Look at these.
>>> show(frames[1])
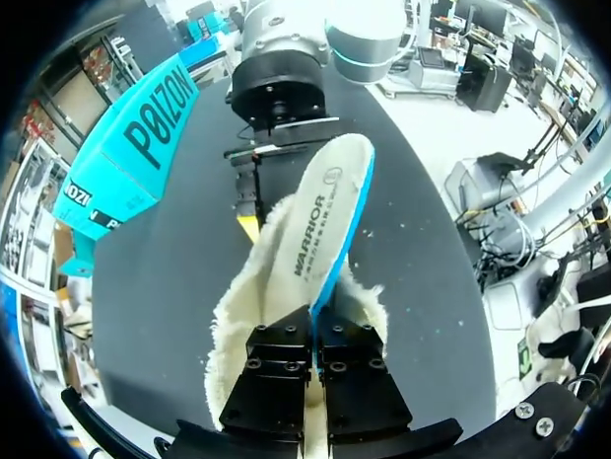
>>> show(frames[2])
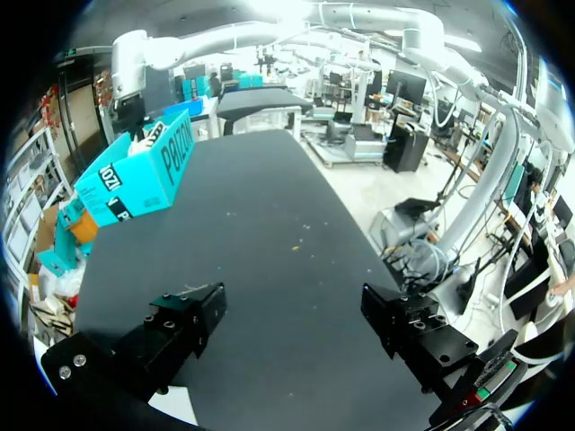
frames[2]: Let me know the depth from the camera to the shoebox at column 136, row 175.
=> About 30.2 centimetres.
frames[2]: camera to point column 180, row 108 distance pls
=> About 110.5 centimetres.
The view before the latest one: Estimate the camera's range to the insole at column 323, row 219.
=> About 12.3 centimetres.
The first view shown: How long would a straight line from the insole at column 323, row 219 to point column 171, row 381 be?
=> About 26.9 centimetres.
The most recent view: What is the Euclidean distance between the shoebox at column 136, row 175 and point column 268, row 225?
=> About 32.0 centimetres.
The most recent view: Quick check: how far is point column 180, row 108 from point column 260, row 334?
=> About 160.0 centimetres.
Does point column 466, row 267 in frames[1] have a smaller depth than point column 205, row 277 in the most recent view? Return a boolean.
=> True
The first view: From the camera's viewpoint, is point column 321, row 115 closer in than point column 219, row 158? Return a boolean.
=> True
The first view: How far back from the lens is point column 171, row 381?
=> About 16.8 centimetres.
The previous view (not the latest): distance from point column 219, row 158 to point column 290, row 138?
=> About 17.1 centimetres.
